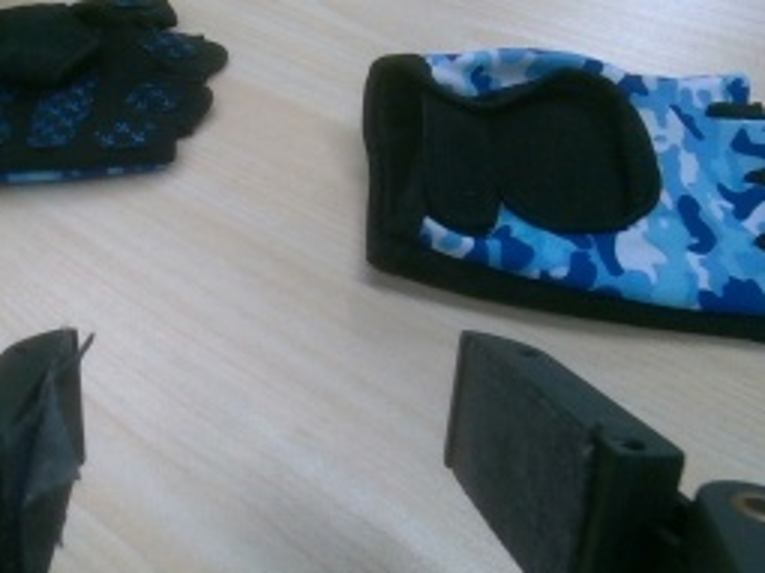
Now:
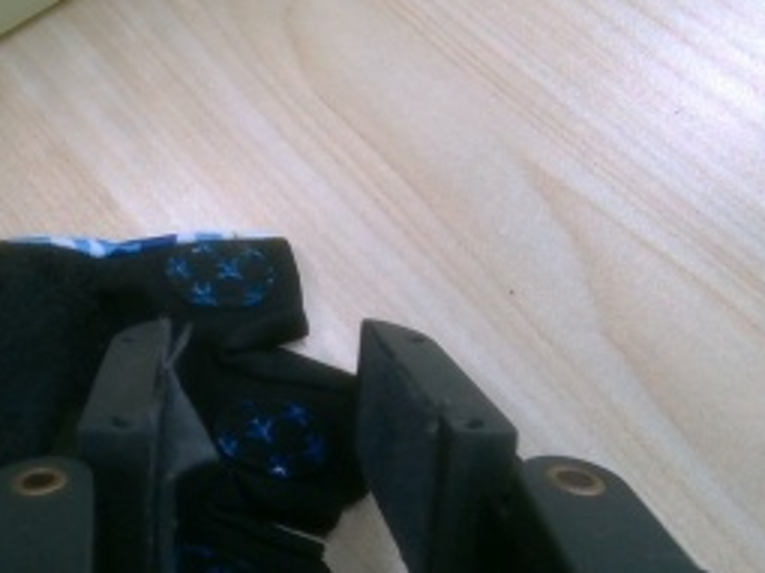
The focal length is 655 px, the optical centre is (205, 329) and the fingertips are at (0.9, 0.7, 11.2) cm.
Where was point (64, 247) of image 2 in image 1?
[52, 3]
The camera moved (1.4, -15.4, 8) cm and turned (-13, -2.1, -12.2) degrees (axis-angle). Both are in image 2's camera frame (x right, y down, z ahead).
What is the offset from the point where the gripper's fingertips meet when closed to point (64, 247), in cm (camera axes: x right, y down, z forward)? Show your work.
Match in image 1: (52, 3)
Lens distortion: small
Without the rotation = (52, 3) rotated by (13, 2.1, 12.2) degrees = (155, -235)
Shift in y = -235 − 247 = -482 px
Pixels from centre = -235 − 329 = -564 px
Depth = (focal length × move down − pixels from centre × move ahead) ÷ shift = (655 × (-15.4) − (-564) × 8) ÷ (-482) = (-10087 − (-4512)) ÷ (-482) = -5575 ÷ (-482) = 11.6 cm
Right of the camera = (x − centre x) × depth ÷ focal length = (64 − 205) × 11.6 ÷ 655 = -2.5 cm
Down from the camera = (y − centre y) × depth ÷ focal length = (247 − 329) × 11.6 ÷ 655 = -1.5 cm
From the fingertips = (right, down, depth) − fingertips = (-2.5, -1.5, 11.6) − (0.9, 0.7, 11.2) = (-3.4, -2.2, 0.4) cm
Between the fingers? no
